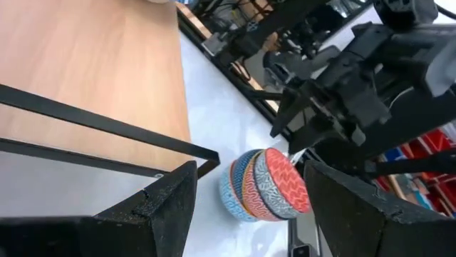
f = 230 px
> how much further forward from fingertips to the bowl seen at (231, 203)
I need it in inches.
9.2 inches
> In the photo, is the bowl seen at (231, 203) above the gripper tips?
no
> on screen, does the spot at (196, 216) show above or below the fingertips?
below
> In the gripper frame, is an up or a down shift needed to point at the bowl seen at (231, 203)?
down
